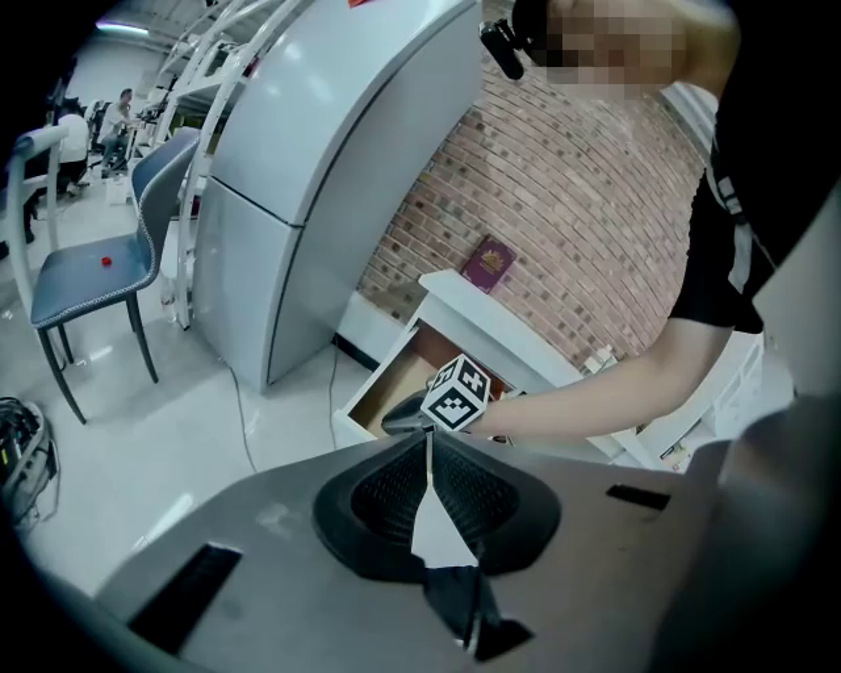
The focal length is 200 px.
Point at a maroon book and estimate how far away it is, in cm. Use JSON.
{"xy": [492, 258], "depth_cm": 80.2}
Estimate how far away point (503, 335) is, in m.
0.38
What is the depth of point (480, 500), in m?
0.06
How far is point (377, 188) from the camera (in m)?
0.56
